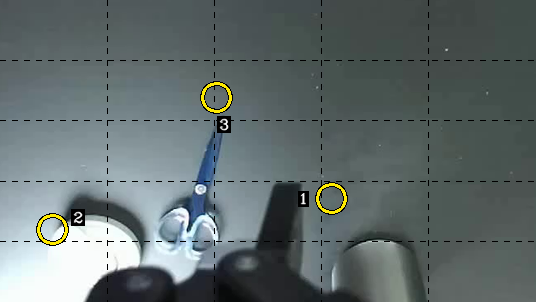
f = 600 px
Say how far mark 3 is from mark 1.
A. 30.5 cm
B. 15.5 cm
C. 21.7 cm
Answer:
B
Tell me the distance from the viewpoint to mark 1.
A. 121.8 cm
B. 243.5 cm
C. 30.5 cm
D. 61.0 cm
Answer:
D
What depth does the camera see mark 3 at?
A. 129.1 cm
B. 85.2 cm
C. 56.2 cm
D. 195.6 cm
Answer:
C
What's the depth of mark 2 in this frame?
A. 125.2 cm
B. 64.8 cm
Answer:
B
